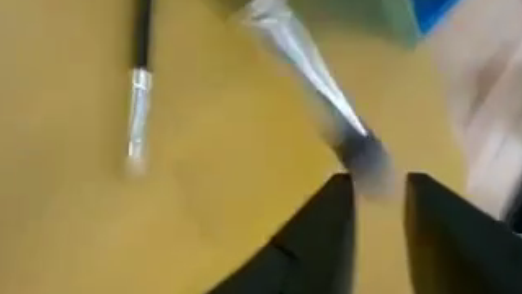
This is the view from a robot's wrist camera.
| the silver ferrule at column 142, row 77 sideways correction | left: 7.8 cm |
